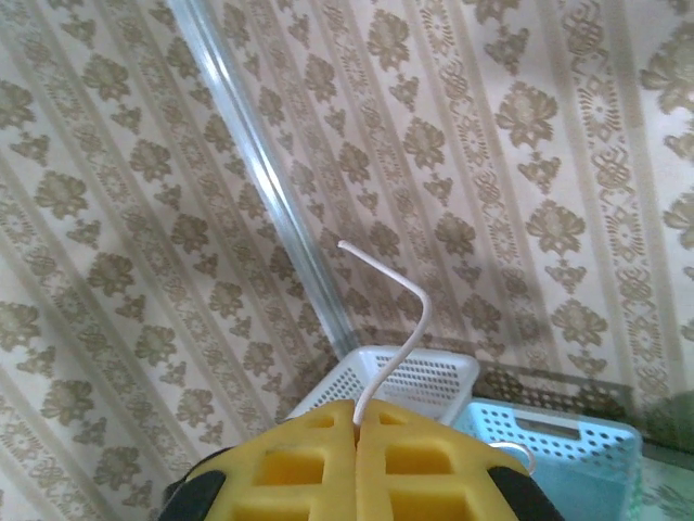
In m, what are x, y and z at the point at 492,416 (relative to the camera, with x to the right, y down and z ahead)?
(0.195, 0.213, 0.575)

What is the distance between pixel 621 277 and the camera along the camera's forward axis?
1.538 feet

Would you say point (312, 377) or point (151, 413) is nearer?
point (151, 413)

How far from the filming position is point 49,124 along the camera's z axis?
23.90 inches

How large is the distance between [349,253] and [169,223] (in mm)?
319

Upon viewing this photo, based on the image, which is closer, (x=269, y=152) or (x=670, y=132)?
(x=670, y=132)

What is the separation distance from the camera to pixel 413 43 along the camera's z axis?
1.642 feet

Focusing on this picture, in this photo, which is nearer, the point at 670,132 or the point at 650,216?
the point at 670,132

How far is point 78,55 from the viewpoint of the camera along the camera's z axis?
629mm

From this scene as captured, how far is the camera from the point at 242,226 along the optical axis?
2.619 feet

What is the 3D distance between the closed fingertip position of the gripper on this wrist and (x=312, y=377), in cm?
83.7

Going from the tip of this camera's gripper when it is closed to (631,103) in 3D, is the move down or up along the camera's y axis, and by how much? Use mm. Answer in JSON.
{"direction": "up", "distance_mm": 179}

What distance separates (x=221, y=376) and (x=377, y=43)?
0.604 metres

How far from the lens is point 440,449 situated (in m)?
0.071

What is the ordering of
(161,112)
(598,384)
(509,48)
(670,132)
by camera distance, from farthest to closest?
(161,112), (598,384), (509,48), (670,132)

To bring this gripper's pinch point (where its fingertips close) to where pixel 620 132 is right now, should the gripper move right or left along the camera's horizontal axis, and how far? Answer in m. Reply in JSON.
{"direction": "right", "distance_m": 0.258}

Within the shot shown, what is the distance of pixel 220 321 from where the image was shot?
0.770m

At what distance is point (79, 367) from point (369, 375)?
0.472 metres

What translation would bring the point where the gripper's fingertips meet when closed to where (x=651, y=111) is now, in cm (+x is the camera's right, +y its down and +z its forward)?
(27.0, -17.0, 28.4)

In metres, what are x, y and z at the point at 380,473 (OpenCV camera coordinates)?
(0.004, 0.032, 0.063)

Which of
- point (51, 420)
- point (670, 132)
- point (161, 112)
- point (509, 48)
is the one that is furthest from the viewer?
point (161, 112)

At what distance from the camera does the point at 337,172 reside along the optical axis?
704mm

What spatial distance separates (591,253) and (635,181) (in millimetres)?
96

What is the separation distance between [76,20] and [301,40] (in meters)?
0.343

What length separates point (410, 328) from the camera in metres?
0.783

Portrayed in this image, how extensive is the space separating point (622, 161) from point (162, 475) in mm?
795

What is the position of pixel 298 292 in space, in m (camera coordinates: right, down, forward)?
(-0.106, 0.067, 0.877)
